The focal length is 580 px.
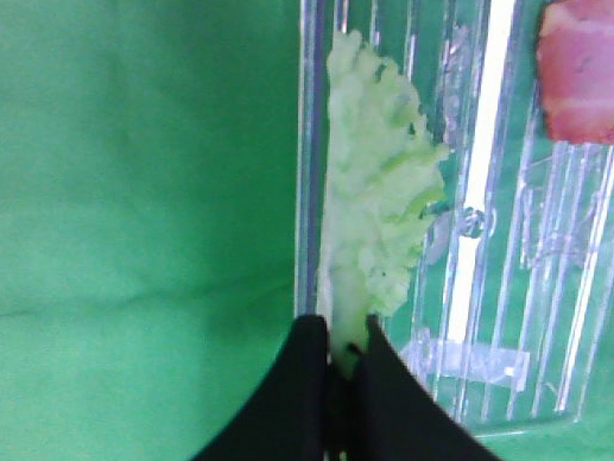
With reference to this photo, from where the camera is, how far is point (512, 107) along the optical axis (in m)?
0.19

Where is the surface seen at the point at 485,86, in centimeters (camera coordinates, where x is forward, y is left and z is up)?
(18.3, -5.7, 4.6)

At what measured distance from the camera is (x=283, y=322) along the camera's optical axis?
20.6 cm

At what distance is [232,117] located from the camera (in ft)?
0.57

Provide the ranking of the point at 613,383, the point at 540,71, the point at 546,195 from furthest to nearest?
the point at 613,383 → the point at 546,195 → the point at 540,71

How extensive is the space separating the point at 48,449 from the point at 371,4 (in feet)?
0.60

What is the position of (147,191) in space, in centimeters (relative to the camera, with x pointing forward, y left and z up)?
(18.0, 4.8, 1.2)

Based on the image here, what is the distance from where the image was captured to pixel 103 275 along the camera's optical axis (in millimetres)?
188

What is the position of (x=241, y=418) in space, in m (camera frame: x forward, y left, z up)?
(0.082, 0.009, -0.026)

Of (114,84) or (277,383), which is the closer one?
(277,383)

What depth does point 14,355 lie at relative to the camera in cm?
19.4

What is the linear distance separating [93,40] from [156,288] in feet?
0.25

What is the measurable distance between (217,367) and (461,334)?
0.09m

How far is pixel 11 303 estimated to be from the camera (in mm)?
187

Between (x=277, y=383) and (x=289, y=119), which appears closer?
(x=277, y=383)

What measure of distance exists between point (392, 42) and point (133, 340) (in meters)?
0.13

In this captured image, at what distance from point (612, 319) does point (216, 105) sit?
172 millimetres

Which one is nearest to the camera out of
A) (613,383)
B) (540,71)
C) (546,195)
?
(540,71)

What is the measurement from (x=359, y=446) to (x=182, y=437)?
0.481ft

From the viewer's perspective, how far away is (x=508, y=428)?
0.24 metres

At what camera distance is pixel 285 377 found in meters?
0.09

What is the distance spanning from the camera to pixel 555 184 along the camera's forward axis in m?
0.20

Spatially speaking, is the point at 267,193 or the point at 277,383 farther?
the point at 267,193
